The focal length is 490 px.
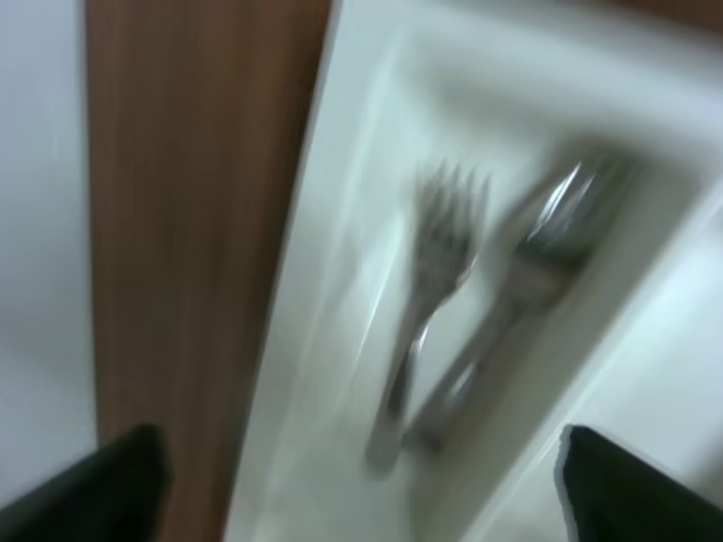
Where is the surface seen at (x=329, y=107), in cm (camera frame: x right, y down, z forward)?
(-1.1, -5.4, 16.0)

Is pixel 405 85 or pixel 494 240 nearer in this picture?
pixel 405 85

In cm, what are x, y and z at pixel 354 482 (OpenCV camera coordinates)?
(-0.4, 12.5, 28.8)

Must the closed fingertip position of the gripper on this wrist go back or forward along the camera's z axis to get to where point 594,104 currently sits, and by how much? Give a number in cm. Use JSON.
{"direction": "forward", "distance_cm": 3.4}

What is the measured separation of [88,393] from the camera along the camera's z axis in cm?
39.9

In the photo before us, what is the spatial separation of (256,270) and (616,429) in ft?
0.627

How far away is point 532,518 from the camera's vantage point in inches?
10.04

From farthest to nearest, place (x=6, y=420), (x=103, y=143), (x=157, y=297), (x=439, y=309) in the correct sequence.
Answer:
(x=6, y=420)
(x=157, y=297)
(x=103, y=143)
(x=439, y=309)

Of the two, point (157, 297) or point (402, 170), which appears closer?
point (402, 170)

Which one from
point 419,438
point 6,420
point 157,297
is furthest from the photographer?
point 6,420

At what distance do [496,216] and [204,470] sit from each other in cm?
29.9

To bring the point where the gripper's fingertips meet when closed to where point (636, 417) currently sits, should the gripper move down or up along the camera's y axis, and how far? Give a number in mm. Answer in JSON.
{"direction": "down", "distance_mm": 29}

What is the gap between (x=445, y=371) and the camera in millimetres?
236

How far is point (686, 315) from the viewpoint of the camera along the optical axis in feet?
0.611

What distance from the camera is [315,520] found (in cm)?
28.2

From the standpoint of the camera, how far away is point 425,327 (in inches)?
9.12

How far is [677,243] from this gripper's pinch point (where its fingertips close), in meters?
0.109

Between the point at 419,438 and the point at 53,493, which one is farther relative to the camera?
the point at 419,438

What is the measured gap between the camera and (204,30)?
0.228 meters

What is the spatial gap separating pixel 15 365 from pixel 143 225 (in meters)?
0.141

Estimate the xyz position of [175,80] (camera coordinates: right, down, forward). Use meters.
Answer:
(-0.095, -0.097, 0.246)

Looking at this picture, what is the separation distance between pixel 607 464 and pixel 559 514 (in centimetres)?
20.0

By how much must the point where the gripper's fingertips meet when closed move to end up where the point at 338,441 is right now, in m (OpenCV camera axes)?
(-0.013, 0.066, 0.191)

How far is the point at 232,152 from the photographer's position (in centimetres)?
24.6

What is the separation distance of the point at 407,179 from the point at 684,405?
0.479 feet

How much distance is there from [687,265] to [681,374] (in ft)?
0.152

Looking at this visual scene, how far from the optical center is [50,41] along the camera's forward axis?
254 mm
